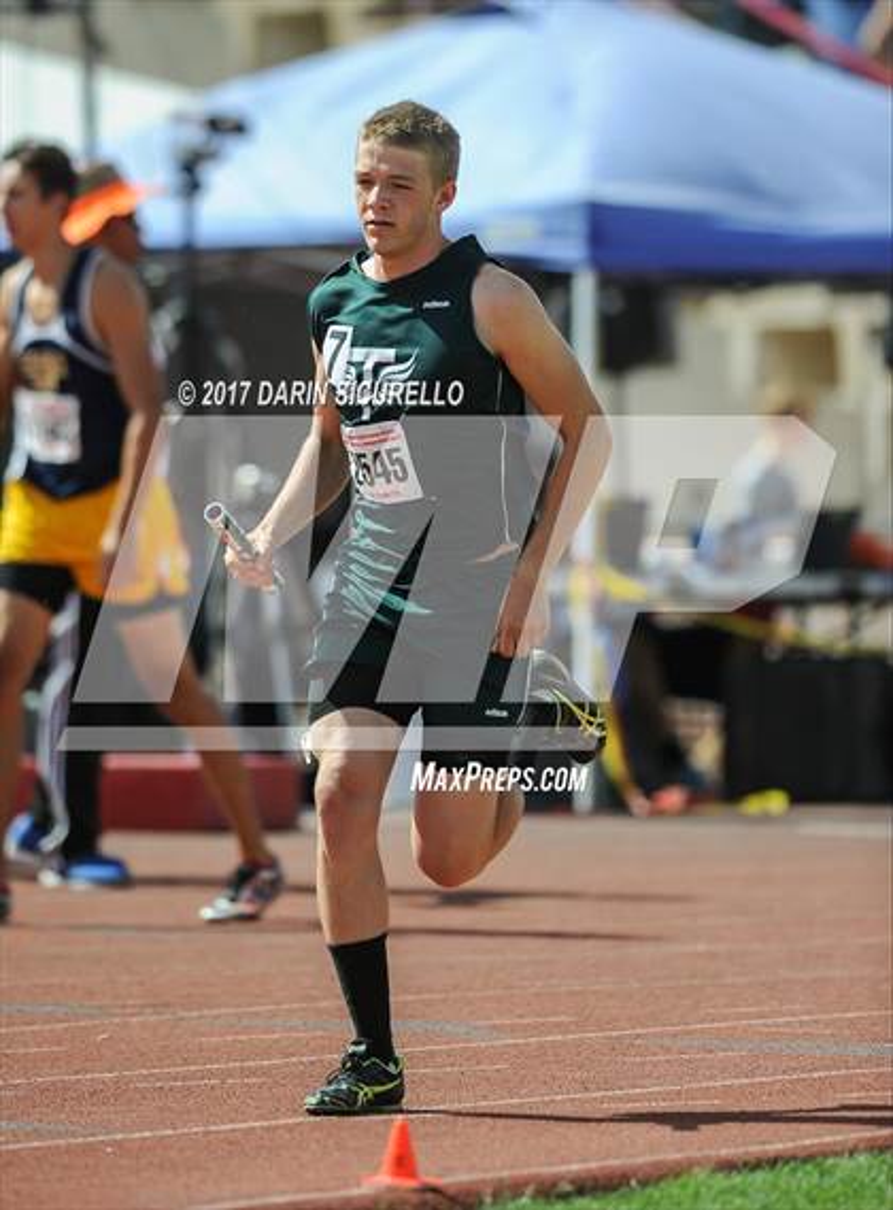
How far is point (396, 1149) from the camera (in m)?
5.367
